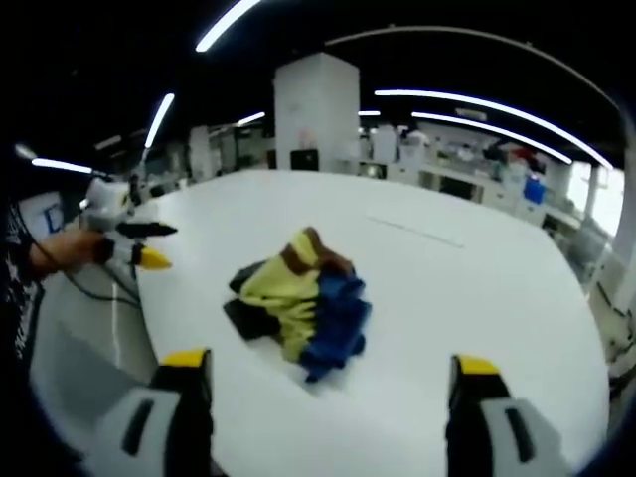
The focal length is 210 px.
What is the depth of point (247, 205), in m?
0.728
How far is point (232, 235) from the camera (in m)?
0.493
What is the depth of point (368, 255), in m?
0.398
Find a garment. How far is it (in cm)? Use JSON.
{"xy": [298, 299], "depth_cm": 22.4}
